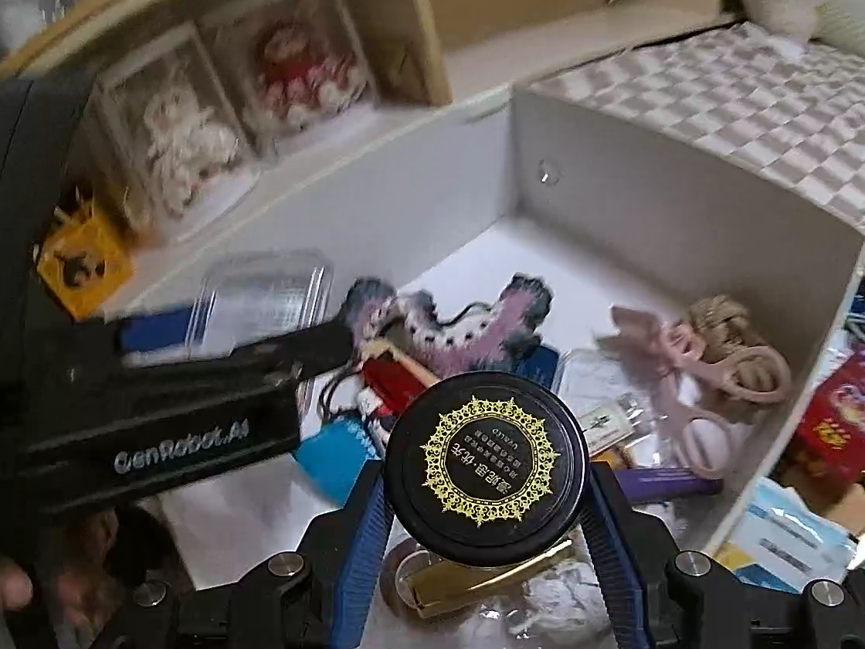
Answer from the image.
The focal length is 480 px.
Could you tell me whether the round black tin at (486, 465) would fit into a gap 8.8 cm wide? yes
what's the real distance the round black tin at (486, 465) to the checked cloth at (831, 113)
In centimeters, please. Approximately 72.8 cm.
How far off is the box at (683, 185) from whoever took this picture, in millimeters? I'd estimate 260 mm.
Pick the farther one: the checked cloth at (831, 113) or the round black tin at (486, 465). Looks like the checked cloth.
